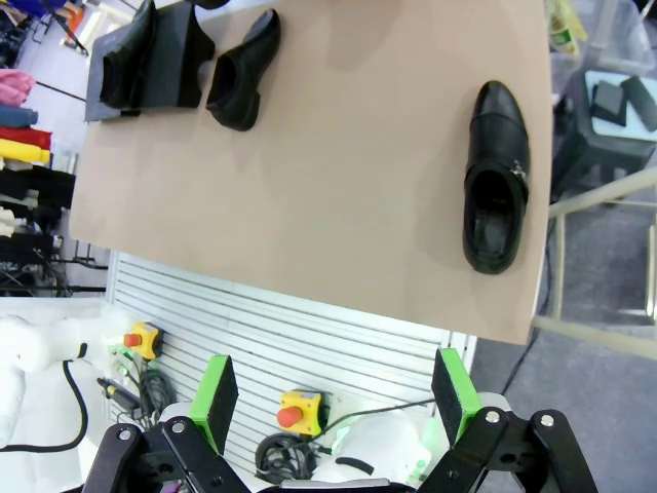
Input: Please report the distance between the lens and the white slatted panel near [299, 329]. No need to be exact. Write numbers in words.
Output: Seventy-six centimetres.
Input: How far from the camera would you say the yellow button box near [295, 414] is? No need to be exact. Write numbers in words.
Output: Sixty-six centimetres.
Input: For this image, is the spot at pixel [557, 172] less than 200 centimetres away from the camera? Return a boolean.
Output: True
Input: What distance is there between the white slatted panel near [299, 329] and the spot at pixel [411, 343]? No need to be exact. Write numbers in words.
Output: Twenty-three centimetres.
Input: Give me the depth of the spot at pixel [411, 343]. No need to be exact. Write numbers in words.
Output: Sixty-six centimetres.
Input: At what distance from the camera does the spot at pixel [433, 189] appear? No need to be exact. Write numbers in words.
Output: Fifty-three centimetres.
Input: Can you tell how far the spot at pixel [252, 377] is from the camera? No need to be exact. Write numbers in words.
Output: Eighty centimetres.
